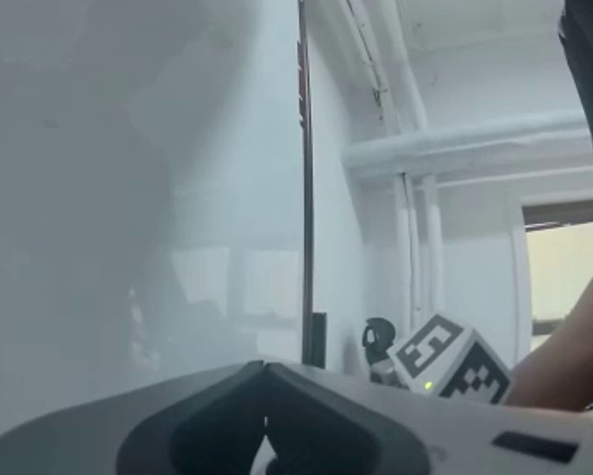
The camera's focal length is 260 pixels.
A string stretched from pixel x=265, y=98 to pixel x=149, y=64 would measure 14.4 cm.
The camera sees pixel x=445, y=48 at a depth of 183.1 cm.
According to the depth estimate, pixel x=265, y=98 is 25.3 cm from the camera.
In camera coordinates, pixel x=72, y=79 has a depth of 8.7 cm.
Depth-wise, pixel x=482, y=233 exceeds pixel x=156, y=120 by 158.0 cm.
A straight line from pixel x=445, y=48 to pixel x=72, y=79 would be 275.2 cm long.
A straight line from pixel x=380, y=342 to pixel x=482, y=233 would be 113.1 cm long.
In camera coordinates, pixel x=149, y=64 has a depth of 12.8 cm.
